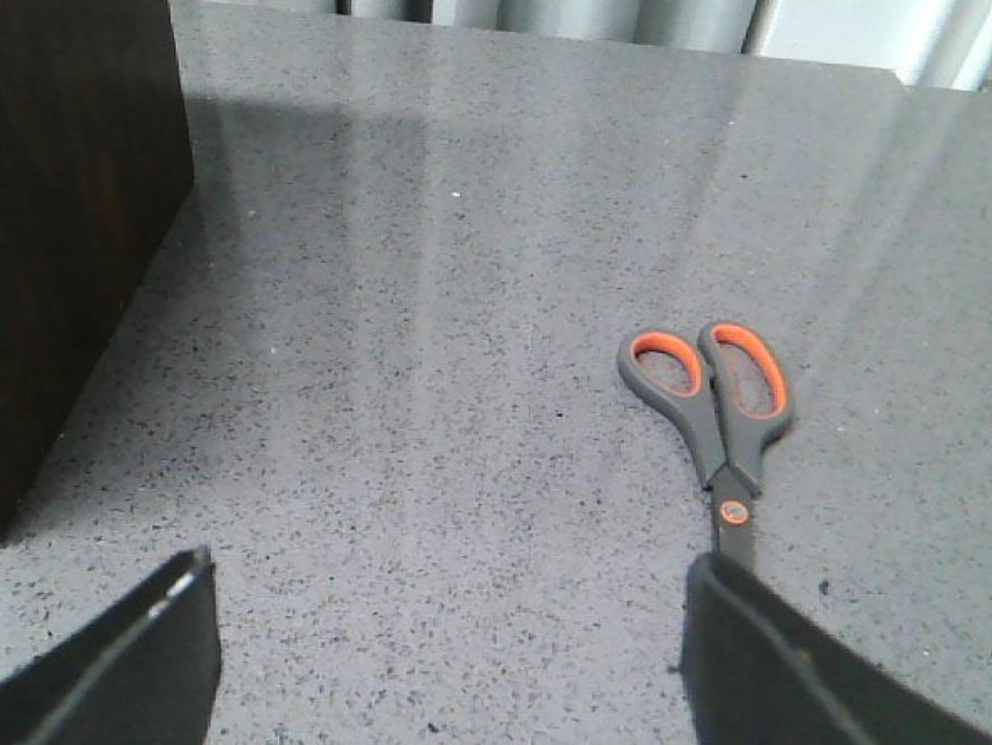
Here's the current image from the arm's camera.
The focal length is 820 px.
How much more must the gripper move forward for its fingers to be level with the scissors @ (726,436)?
About 22.6 centimetres, forward only.
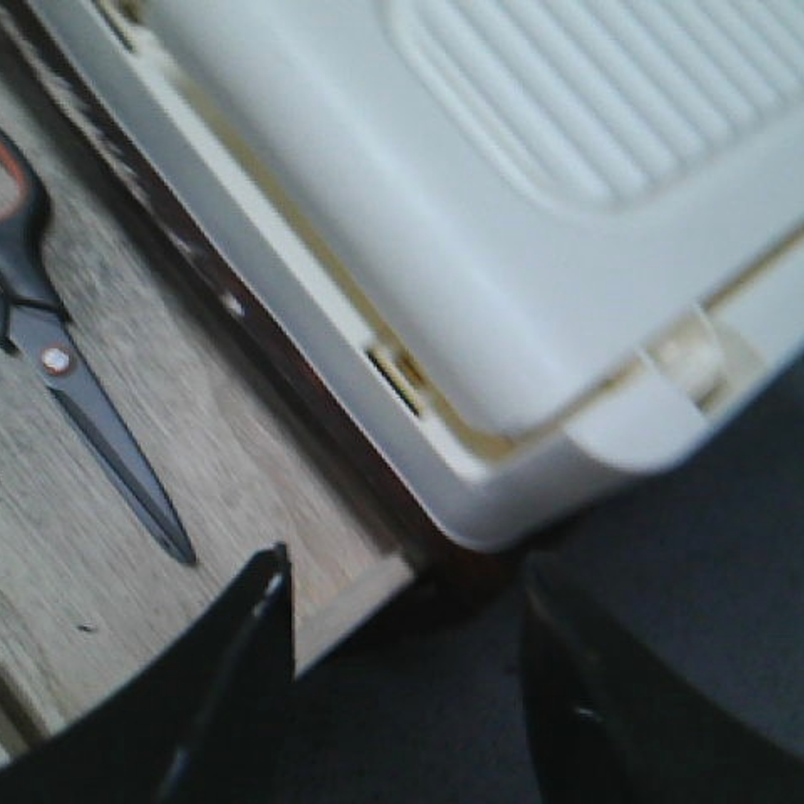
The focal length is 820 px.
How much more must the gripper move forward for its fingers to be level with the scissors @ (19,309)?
About 14.9 centimetres, forward only.
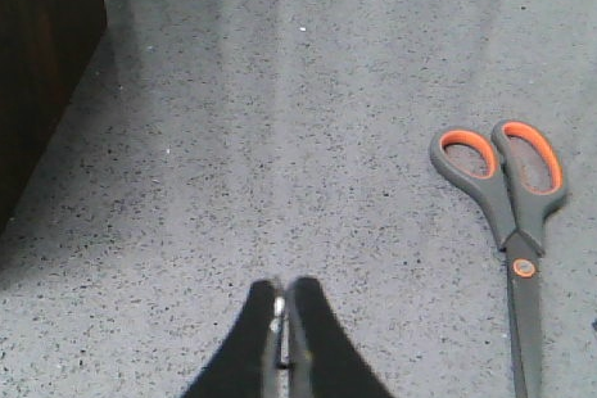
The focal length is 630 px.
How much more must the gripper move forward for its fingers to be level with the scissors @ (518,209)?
About 22.0 centimetres, forward only.
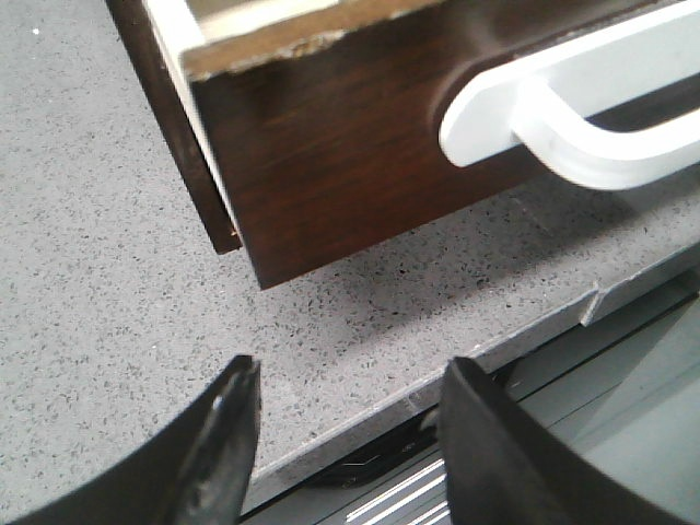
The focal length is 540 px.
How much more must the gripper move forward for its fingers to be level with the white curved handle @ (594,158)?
About 2.7 centimetres, forward only.
